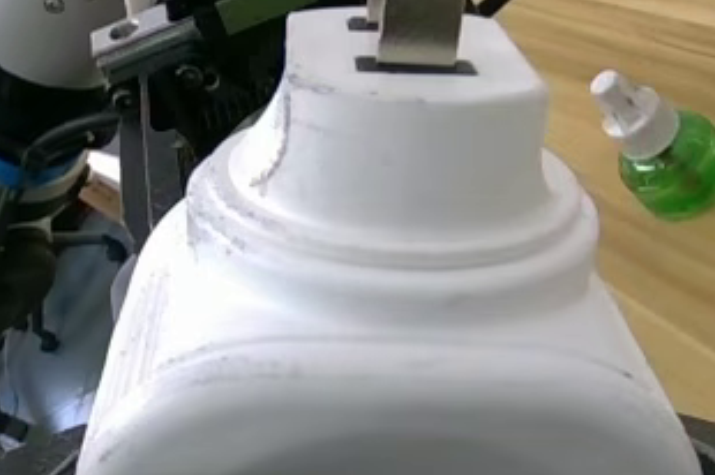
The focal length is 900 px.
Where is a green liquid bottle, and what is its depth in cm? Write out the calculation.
Pixel: (679, 164)
Edges: (622, 170), (689, 111)
Size in pixels = sqrt((689 - 622)^2 + (170 - 111)^2) = 89 px
Real size: about 3.8 cm
Depth = focal length * real size / size in pixels = 900 * 3.8 / 89 = 38.4 cm
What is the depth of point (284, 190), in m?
0.075
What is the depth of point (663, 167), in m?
0.407
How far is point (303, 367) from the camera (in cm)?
7.0
